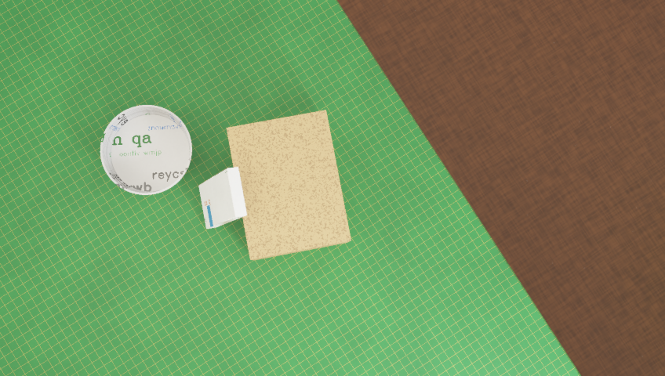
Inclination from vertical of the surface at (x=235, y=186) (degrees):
67°
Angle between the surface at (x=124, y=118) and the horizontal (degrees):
79°
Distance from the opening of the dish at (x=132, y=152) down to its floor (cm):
2 cm
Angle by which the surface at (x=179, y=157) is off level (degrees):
0°
